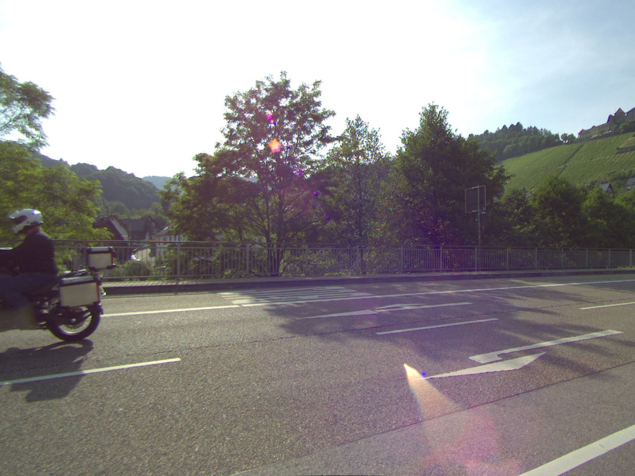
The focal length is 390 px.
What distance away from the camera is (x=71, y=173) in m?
14.8

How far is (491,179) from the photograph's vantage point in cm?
2686

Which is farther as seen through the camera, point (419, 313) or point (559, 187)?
point (559, 187)

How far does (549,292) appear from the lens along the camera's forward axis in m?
11.2

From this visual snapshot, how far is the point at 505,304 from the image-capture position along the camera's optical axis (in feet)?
29.9

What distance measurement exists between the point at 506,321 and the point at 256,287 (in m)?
6.98

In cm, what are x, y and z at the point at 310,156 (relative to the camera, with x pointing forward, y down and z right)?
(2496, -495, -39)

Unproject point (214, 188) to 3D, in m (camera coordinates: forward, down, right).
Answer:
(18.70, -2.22, -4.80)

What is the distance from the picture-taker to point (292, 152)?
66.4 feet

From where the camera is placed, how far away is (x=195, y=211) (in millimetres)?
22983

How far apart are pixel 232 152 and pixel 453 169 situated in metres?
16.2

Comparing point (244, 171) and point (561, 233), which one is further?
point (561, 233)

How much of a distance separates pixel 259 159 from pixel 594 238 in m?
48.7

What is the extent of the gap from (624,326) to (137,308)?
27.3ft

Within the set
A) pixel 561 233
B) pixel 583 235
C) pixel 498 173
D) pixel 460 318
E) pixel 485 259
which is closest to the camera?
pixel 460 318

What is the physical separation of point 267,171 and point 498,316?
12514 mm

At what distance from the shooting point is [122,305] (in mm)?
6045

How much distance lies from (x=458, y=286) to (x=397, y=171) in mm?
13241

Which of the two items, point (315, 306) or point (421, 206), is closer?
point (315, 306)

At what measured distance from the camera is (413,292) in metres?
10.9

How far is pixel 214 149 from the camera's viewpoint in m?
20.4

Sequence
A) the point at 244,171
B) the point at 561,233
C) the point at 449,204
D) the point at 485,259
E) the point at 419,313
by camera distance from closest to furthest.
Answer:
the point at 419,313
the point at 244,171
the point at 485,259
the point at 449,204
the point at 561,233

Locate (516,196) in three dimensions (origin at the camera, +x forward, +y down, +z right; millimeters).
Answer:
(41282, -4392, 21624)
